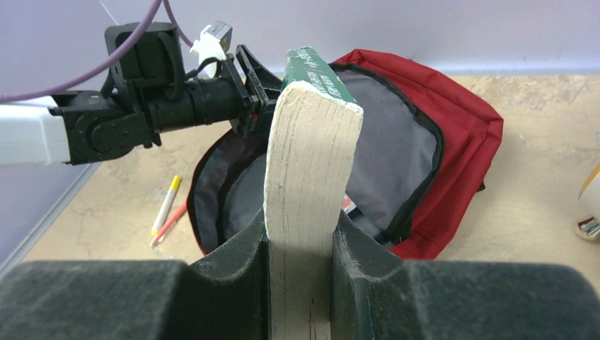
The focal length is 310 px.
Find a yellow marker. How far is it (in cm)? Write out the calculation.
Location: (171, 193)
Edges: (153, 236), (179, 175)
Span in the image = √((179 − 153)² + (236 − 175)²) = 66 px
Actual span ≈ 12.3 cm
Distance from the camera = focal length × actual span ÷ span in the image = 310 × 12.3 ÷ 66 = 57.8 cm
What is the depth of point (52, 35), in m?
0.660
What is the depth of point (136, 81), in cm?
30.2
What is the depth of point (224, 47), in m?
0.436
